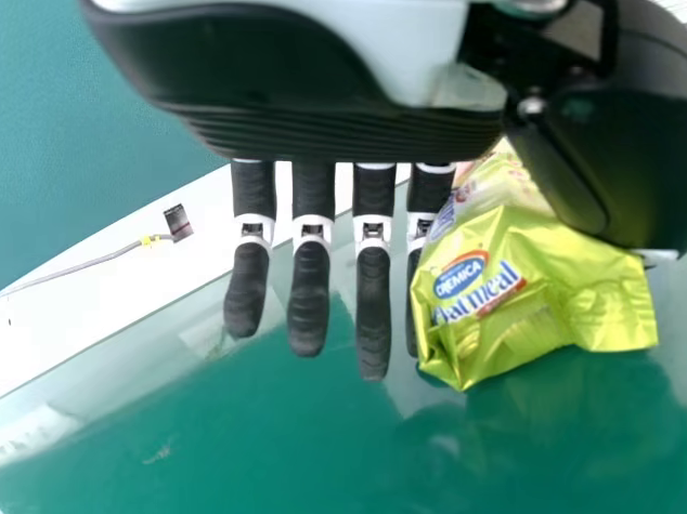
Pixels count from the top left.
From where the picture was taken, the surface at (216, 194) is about 37.9 cm away.
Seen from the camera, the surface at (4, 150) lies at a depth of 33.2 cm.
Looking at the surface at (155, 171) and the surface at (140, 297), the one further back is the surface at (155, 171).
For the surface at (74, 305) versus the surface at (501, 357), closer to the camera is the surface at (501, 357).
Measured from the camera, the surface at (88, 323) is 33.0 cm away.
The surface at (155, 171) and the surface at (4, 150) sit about 16.8 cm from each other.
